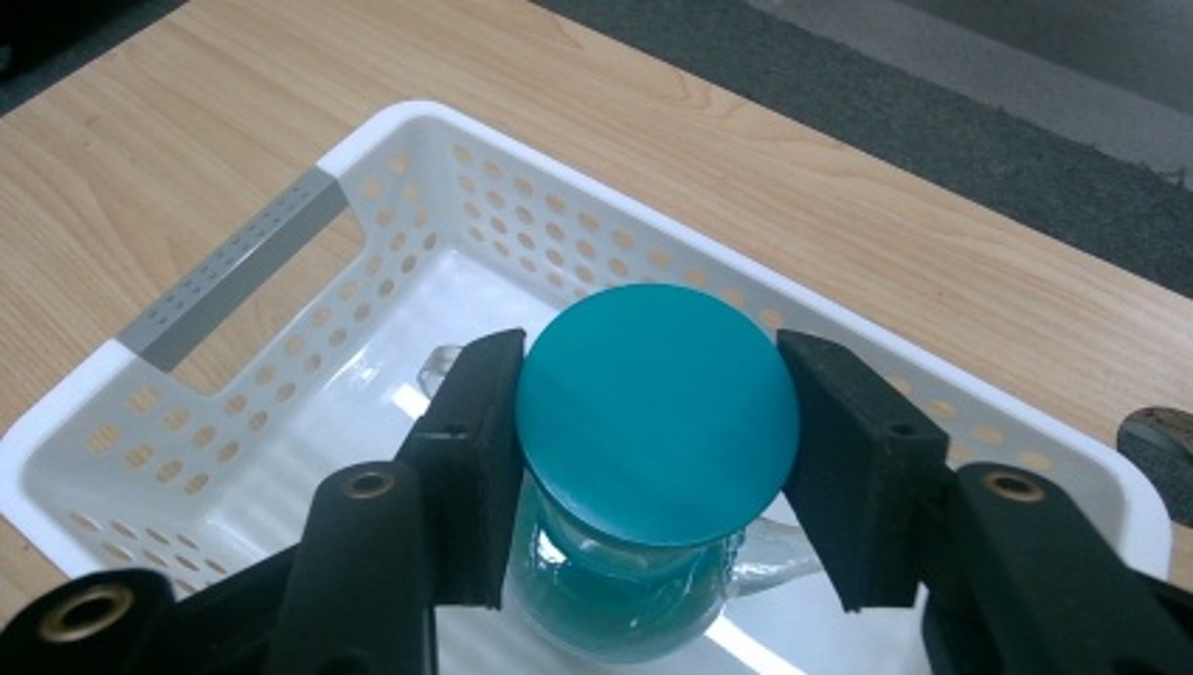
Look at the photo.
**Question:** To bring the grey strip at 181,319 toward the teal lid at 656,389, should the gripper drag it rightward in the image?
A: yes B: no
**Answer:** A: yes

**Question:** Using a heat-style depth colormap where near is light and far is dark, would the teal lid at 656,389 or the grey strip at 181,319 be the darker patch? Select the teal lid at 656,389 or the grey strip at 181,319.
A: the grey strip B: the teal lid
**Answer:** A: the grey strip

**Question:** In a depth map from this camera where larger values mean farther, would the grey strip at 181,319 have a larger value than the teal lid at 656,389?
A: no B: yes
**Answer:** B: yes

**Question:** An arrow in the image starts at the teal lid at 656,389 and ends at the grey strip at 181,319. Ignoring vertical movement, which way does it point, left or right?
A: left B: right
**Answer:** A: left

